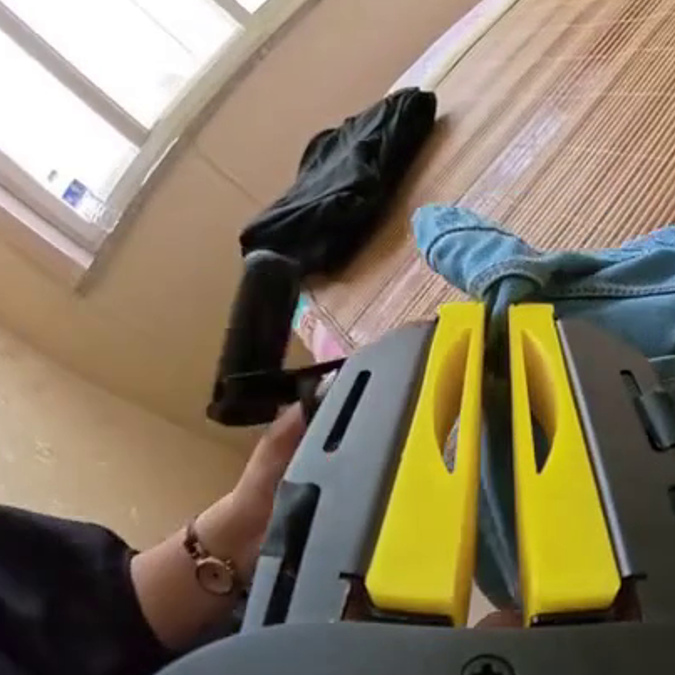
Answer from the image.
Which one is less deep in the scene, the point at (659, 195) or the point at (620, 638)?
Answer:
The closer one is the point at (620, 638).
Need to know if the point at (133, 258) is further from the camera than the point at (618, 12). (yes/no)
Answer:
Yes.
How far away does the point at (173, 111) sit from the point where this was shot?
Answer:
The depth is 133.7 centimeters.
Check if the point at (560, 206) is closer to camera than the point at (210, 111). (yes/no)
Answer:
Yes.
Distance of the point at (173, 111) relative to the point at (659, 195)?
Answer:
About 139.8 centimeters apart.
